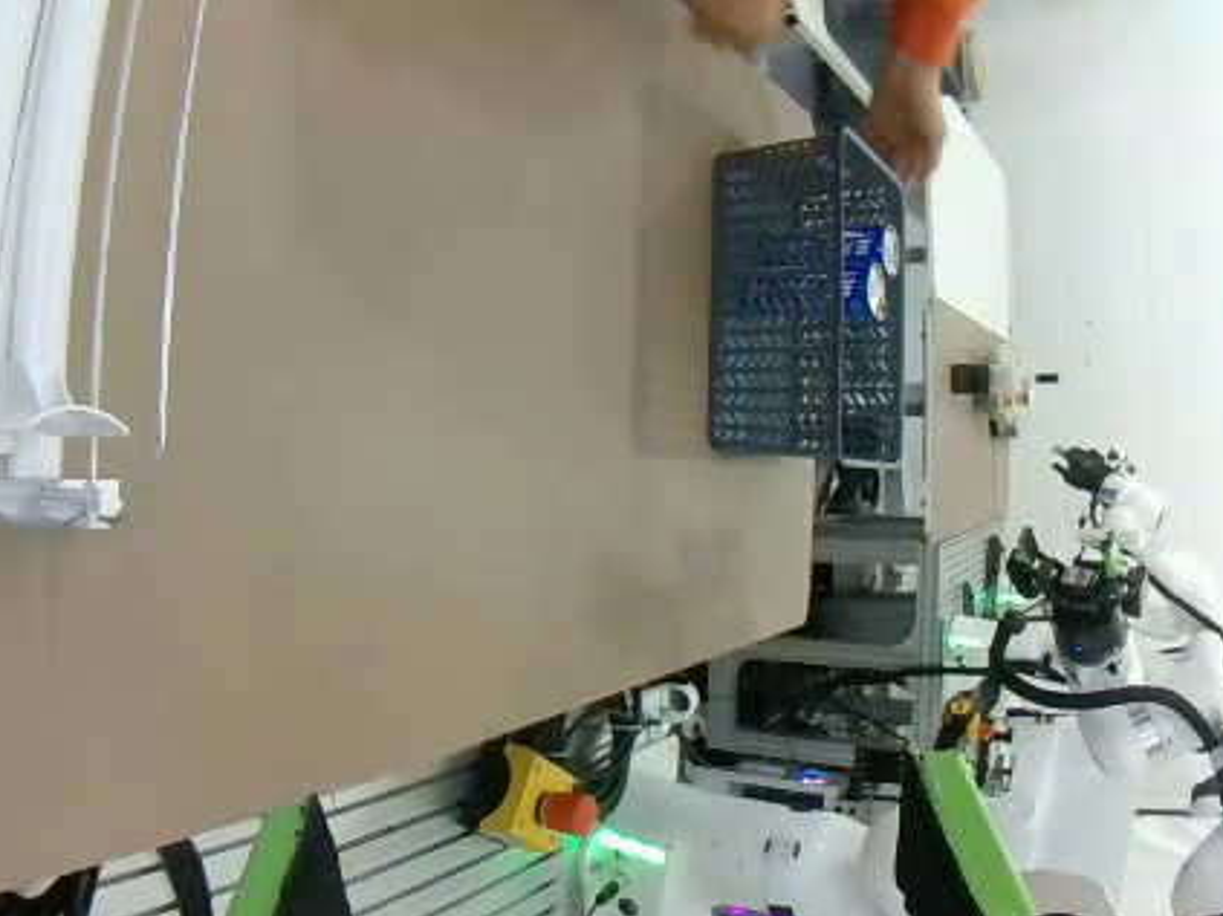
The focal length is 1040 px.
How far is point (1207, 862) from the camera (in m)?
0.822
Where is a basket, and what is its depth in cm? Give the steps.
Pixel: (799, 374)
Edges: (806, 140), (806, 455)
Apparent size = 455 − 140 = 315 px
Actual size ≈ 28.3 cm
Depth = focal length × actual size / apparent size = 1040 × 28.3 / 315 = 93.4 cm
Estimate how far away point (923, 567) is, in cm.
267.3
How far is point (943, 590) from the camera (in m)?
2.759
